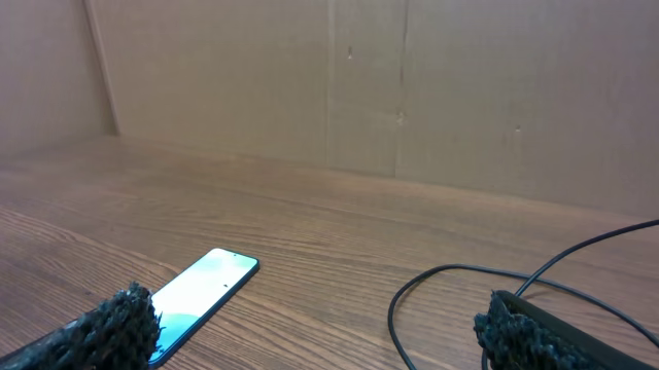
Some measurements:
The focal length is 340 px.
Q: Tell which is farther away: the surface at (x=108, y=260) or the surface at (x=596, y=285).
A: the surface at (x=108, y=260)
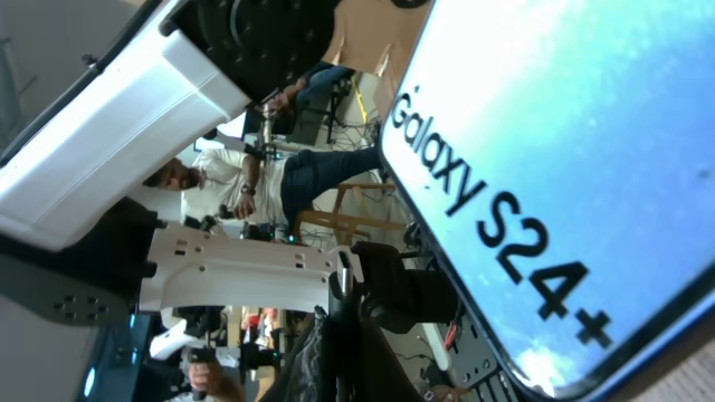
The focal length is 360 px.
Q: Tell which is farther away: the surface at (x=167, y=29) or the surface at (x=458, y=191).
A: the surface at (x=167, y=29)
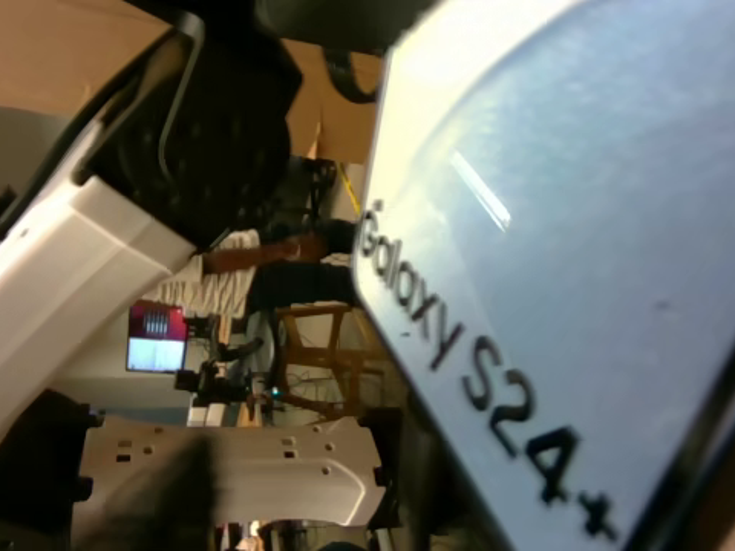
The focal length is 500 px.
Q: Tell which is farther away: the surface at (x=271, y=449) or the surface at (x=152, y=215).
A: the surface at (x=271, y=449)
